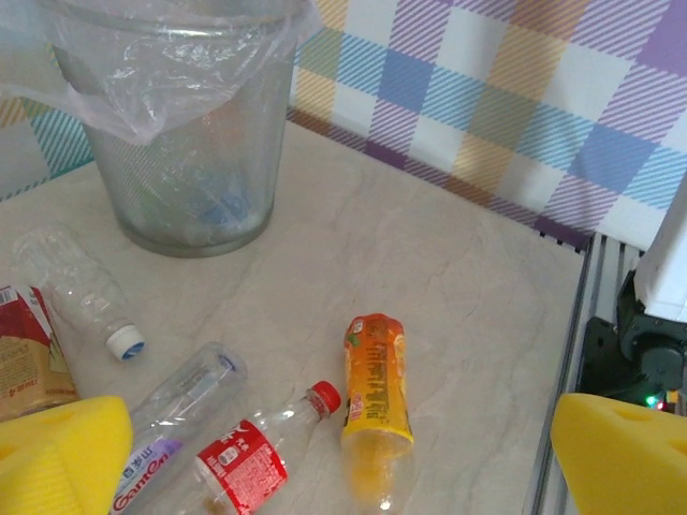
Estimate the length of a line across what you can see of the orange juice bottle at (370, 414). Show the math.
Actual span ~ 5.2 cm
Opposite edges: (347, 414), (407, 414)
Span in the image = 407 - 347 = 60 px
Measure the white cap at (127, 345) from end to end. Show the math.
Actual span ~ 2.8 cm
Opposite edges: (117, 331), (134, 354)
Span in the image = sqrt((134 - 117)**2 + (354 - 331)**2) = 29 px
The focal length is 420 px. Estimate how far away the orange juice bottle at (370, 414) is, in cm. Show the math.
Distance = focal length * actual span / span in the image = 420 * 5.2 / 60 = 36.4 cm
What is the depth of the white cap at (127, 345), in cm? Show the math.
Distance = focal length * actual span / span in the image = 420 * 2.8 / 29 = 40.6 cm
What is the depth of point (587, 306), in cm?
57.4
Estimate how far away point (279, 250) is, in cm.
56.1
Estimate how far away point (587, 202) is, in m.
0.686
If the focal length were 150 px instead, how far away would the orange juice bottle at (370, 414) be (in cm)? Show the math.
Distance = focal length * actual span / span in the image = 150 * 5.2 / 60 = 13.0 cm
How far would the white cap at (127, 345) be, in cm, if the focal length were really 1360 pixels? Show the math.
Distance = focal length * actual span / span in the image = 1360 * 2.8 / 29 = 131.3 cm
